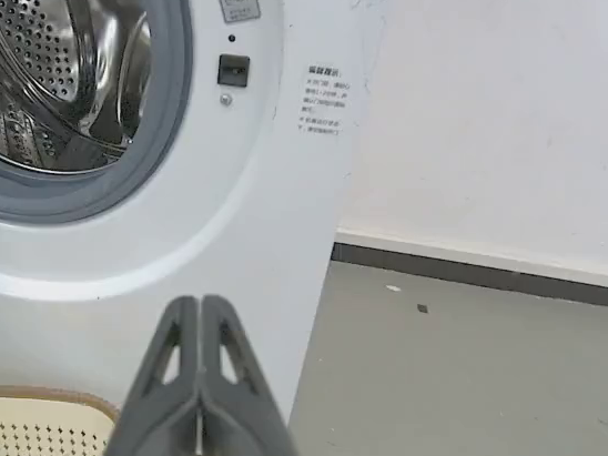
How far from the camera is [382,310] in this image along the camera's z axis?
99.5 cm

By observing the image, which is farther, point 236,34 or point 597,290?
point 597,290

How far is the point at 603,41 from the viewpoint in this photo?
87.8cm

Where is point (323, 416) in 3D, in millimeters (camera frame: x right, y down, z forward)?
(28, 264, 760)

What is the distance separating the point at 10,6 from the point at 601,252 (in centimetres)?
104.1

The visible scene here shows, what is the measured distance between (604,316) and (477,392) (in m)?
0.36

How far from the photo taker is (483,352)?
0.94 metres

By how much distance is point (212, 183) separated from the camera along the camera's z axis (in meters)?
0.46

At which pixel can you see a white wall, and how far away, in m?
[590, 52], 0.885 m

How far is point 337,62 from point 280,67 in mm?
39

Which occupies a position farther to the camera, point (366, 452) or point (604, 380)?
point (604, 380)

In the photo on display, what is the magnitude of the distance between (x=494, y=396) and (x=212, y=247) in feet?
1.90

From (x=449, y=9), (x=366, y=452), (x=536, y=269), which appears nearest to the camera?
(x=366, y=452)

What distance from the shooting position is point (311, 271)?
0.47 m

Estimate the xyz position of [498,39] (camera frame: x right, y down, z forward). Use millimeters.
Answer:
(275, -270, 880)

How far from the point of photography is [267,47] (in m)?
0.40

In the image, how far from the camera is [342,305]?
3.243 feet

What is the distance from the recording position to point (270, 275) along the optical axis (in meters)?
0.48
